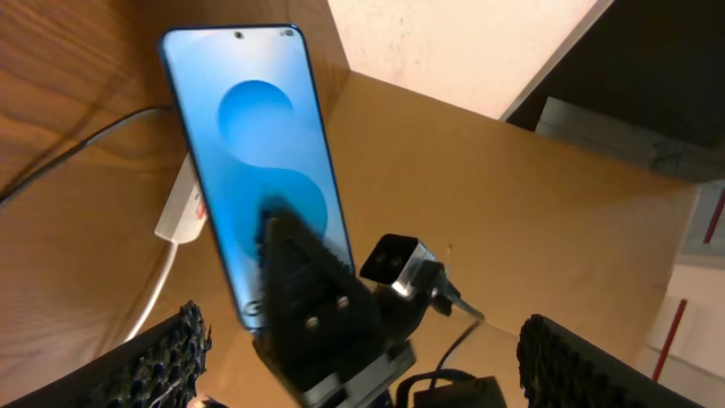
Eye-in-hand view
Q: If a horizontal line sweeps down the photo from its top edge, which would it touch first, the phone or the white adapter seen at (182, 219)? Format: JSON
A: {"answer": "the phone"}
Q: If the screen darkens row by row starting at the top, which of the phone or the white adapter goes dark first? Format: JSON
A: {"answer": "the phone"}
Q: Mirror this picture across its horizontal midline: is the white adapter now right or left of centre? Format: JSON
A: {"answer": "left"}
